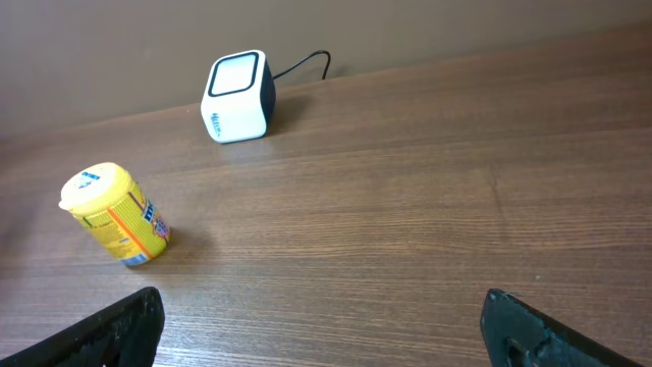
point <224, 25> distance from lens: 56.4 centimeters
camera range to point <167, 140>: 54.2 centimeters
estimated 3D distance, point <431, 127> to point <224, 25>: 40.0 centimeters
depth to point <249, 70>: 46.9 centimeters
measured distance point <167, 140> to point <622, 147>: 58.2 centimeters
